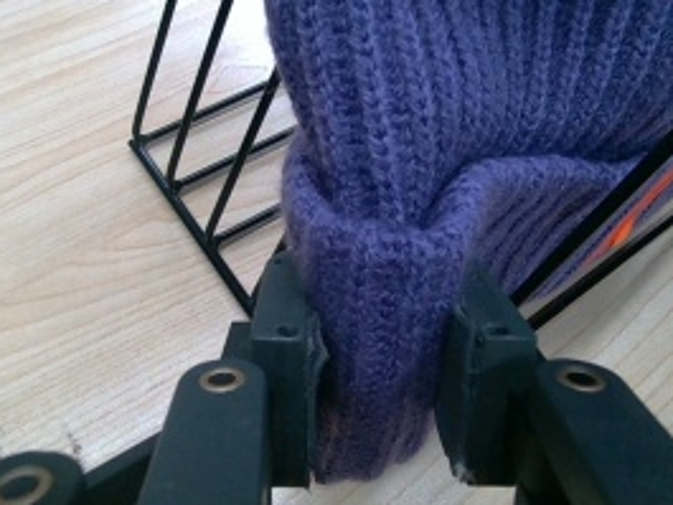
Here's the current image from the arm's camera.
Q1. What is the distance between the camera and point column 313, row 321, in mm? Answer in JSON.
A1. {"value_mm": 80}

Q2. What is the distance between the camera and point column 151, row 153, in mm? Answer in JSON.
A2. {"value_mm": 232}

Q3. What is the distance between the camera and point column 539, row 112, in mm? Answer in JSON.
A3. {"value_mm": 83}

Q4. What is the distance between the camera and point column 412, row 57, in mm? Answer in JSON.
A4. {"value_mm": 68}

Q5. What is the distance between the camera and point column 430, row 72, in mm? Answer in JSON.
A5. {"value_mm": 70}

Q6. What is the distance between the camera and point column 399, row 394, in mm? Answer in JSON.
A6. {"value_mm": 85}

